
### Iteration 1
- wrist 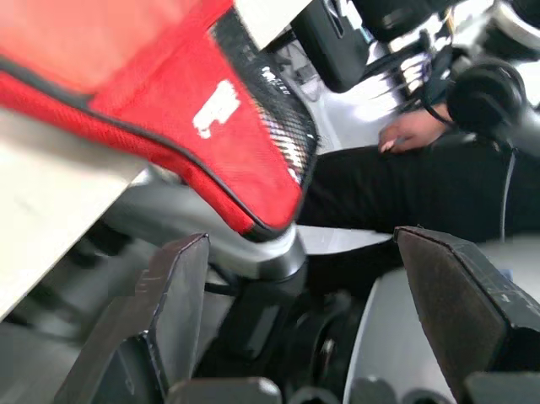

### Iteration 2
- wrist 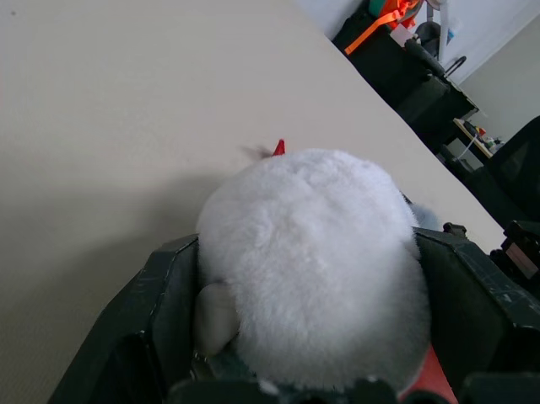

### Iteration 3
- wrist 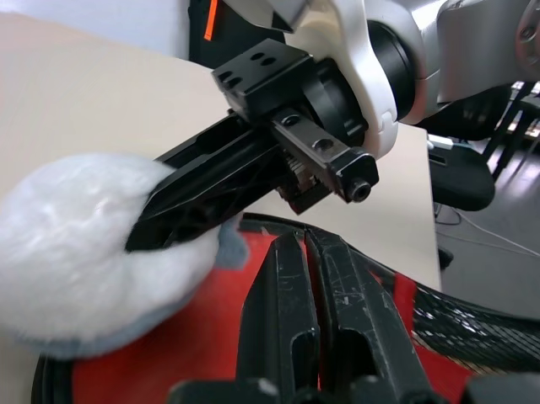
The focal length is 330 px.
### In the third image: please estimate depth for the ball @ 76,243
96 mm.

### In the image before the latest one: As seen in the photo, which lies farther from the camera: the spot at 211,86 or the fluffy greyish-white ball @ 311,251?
The spot at 211,86.

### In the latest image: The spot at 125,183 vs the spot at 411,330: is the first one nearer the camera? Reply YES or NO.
YES.

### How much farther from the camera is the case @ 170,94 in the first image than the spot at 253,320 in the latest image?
87 mm.

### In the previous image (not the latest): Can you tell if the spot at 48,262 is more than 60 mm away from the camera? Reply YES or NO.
YES.

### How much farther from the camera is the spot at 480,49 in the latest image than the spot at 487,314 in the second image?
66 mm.

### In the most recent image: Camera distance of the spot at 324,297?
68 mm.

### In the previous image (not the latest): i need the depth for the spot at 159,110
163 mm.

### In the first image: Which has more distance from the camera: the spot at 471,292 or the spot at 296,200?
The spot at 296,200.

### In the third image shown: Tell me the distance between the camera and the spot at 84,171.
102 mm.

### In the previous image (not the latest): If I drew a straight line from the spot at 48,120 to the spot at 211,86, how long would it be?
111 mm.

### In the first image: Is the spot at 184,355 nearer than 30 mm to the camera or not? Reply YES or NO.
NO.

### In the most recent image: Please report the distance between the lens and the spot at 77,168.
103 mm.

